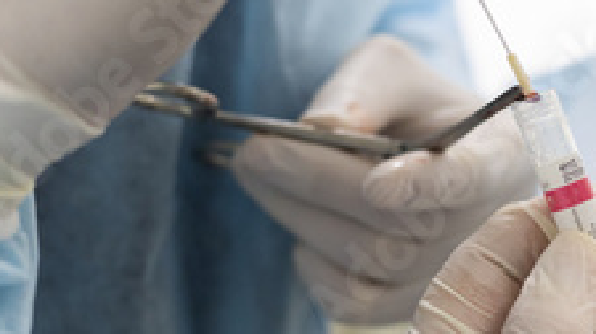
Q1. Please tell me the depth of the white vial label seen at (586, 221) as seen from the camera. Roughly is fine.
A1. around 56 cm

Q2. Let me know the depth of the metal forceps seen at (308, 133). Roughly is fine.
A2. around 63 cm

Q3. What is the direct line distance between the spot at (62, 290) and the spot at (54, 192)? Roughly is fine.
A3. around 4 cm

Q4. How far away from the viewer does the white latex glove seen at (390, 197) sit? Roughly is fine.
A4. around 62 cm

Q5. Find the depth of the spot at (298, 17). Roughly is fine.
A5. around 68 cm

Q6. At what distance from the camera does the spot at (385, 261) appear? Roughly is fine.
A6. around 66 cm

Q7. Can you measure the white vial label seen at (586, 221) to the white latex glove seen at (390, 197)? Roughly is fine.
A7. around 9 cm

